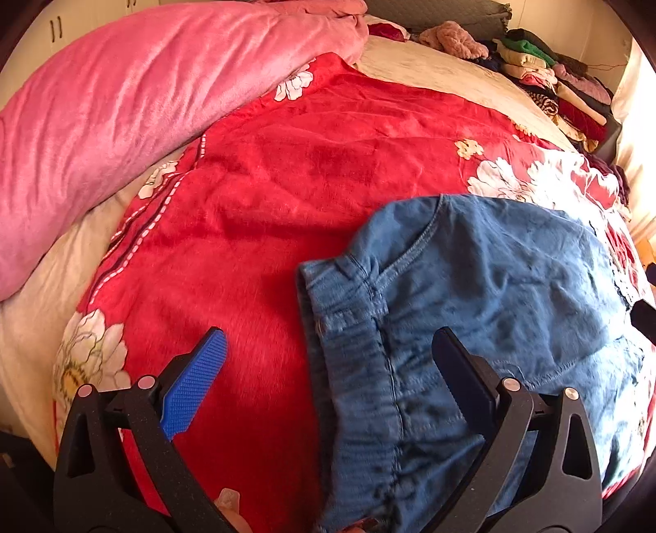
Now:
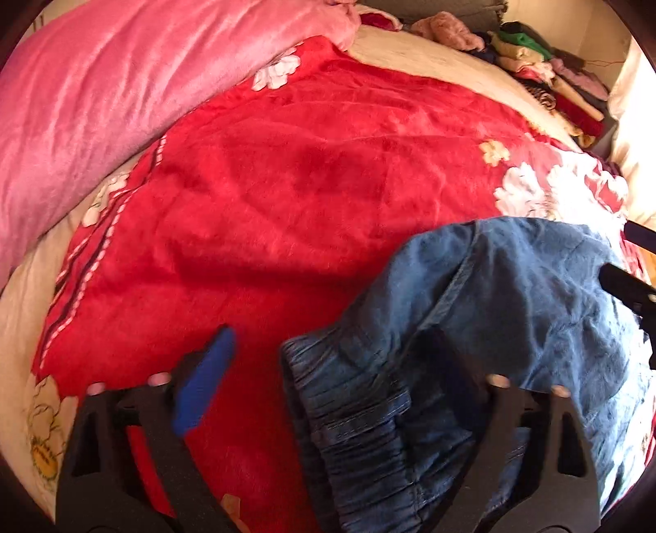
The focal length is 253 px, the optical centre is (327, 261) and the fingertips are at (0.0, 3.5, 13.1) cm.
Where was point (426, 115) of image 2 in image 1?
[416, 121]
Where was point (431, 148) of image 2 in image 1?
[411, 145]
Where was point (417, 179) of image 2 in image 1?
[399, 168]
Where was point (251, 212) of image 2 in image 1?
[278, 188]
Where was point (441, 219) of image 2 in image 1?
[416, 195]
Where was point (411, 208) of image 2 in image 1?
[393, 187]
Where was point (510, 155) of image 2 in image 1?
[483, 151]
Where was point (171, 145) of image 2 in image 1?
[210, 142]
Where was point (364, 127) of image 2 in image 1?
[363, 132]
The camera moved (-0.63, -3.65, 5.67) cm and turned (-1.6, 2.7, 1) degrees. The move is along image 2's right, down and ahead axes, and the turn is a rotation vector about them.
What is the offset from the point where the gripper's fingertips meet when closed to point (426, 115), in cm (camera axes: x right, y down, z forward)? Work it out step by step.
Same point in image 1: (416, 121)
Lens distortion: too large to triangulate
Depth by eye: about 22.5 cm
Right of the camera: about 10.8 cm
Down from the camera: about -15.9 cm
Offset = (right, down, depth) - fingertips = (10.8, -15.9, 22.5) - (0.0, 3.5, 13.1) = (10.8, -19.4, 9.4) cm
Would the fingertips close on that exact spot? no
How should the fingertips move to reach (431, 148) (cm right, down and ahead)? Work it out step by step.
Same point in image 1: (411, 145)
Lens distortion: significant, but it mostly cancels in the depth
Without the rotation = (411, 145) rotated by (1.6, -2.7, -1) degrees = (397, 137)
Shift in x = 397 - 431 = -34 px
Pixels from centre = 397 - 327 = 70 px
Depth = (focal length * move right - pixels from centre * move ahead) / shift = (253 * (-0.63) - 70 * 5.67) / (-34) = (-159.39 - 396.9) / (-34) = -556.29 / (-34) = 16.4 cm
Right of the camera: about 7.8 cm
Down from the camera: about -8.5 cm
Offset = (right, down, depth) - fingertips = (7.8, -8.5, 16.4) - (0.0, 3.5, 13.1) = (7.8, -12.0, 3.3) cm
Would the fingertips close on that exact spot? no
